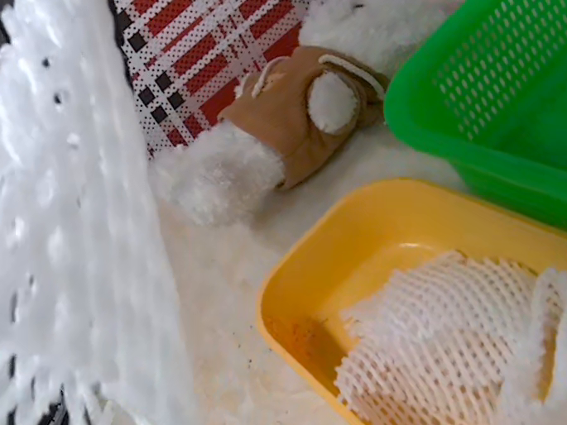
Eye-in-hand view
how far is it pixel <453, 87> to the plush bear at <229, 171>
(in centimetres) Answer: I get 18.9 cm.
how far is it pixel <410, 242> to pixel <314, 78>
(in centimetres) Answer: I get 17.3 cm.
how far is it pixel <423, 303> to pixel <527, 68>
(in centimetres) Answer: I get 26.3 cm.
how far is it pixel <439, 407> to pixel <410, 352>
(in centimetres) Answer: I get 3.2 cm.
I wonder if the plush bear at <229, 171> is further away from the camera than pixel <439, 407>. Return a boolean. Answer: True
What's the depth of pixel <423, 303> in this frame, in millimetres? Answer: Its depth is about 390 mm.
